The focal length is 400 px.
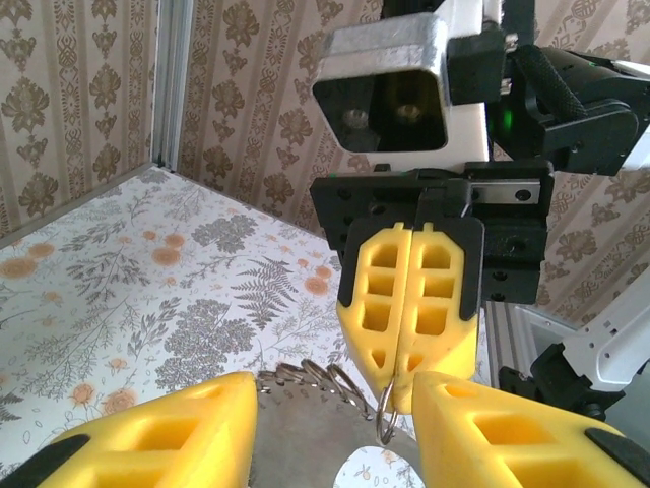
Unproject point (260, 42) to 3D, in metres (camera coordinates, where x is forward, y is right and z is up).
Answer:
(0.686, -0.119, 0.353)

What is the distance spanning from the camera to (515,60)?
207 millimetres

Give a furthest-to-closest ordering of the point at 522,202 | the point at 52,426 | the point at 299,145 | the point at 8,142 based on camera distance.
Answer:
1. the point at 299,145
2. the point at 8,142
3. the point at 52,426
4. the point at 522,202

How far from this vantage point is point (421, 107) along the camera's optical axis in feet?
0.419

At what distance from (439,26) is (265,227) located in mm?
640

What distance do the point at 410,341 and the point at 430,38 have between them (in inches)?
3.73

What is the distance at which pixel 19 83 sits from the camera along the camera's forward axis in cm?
49.2

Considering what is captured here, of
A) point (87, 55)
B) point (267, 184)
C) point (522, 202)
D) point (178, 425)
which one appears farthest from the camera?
point (267, 184)

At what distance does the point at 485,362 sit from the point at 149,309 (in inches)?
20.18

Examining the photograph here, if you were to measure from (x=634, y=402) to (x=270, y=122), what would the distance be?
784 mm

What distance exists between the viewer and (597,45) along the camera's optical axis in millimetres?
564

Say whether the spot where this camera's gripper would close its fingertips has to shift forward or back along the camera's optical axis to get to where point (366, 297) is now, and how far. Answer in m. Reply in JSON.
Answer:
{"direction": "forward", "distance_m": 0.052}

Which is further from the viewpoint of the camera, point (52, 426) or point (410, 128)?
point (52, 426)

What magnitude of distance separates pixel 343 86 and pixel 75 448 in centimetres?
11.3

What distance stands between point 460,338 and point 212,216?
2.114 feet

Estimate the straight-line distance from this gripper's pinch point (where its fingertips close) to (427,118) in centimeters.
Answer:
9.1

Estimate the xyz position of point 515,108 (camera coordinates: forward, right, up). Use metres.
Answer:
(0.224, 0.106, 0.078)

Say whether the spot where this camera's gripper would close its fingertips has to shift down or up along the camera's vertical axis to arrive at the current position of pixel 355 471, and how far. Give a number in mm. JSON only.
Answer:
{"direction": "down", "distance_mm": 215}

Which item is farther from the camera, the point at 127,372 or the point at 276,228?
the point at 276,228

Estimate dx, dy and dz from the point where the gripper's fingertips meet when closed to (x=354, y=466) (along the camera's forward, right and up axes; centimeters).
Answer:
(34.3, 2.8, -21.1)

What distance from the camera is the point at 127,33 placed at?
62.5 cm

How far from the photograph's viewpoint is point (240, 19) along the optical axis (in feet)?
2.215

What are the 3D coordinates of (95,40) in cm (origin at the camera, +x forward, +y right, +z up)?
(57.3, -34.0, 29.9)

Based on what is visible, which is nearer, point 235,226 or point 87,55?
point 87,55

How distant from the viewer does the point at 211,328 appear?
20.59 inches

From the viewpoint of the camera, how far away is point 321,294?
643mm

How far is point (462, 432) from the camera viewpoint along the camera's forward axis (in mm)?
64
